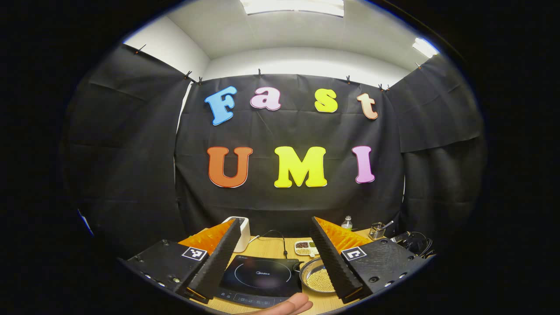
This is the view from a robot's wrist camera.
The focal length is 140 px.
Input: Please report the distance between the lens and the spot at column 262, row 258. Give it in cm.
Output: about 45.3 centimetres
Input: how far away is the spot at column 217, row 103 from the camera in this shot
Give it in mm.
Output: about 904 millimetres
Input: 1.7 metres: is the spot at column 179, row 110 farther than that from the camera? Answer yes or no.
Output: no
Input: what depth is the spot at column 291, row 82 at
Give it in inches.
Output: about 37.7 inches
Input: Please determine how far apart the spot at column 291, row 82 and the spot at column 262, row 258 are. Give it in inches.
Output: about 50.9 inches
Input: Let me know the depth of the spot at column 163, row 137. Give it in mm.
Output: about 696 millimetres
